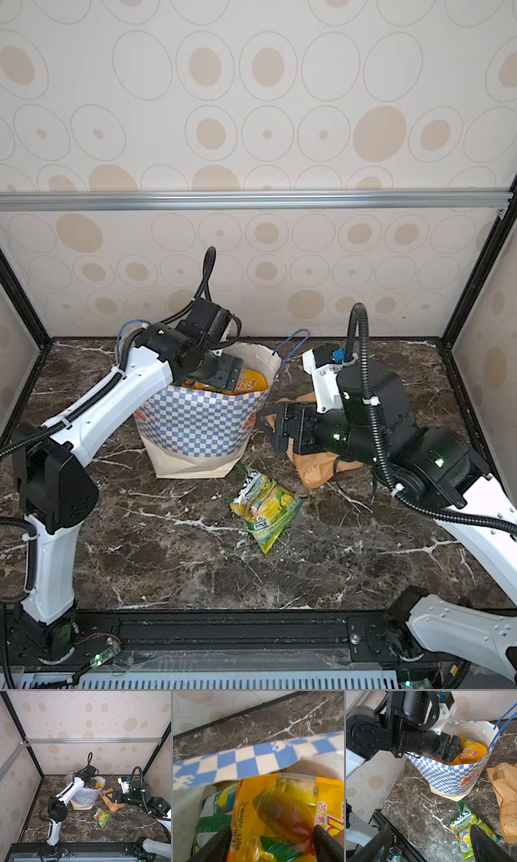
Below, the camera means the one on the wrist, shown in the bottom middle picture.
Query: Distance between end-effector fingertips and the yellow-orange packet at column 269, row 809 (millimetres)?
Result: 20 millimetres
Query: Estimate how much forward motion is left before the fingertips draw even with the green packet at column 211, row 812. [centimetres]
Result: 7.0 centimetres
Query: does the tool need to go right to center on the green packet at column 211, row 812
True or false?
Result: false
